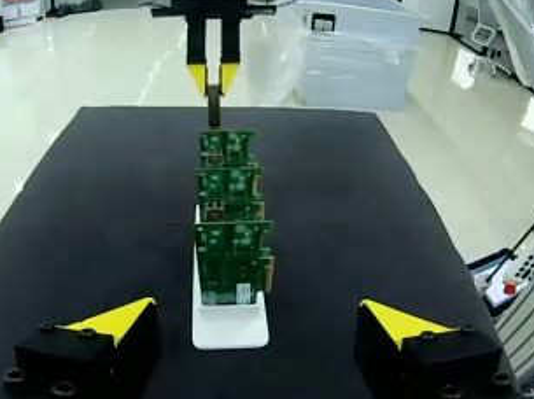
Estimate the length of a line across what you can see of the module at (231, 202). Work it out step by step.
Physical span ≈ 18.9 cm
Edges: (228, 132), (237, 304)
Apparent span = √((237 − 228)² + (304 − 132)²) = 172 px
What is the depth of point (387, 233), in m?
0.51
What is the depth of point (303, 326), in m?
0.38
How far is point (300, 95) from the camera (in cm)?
253.3
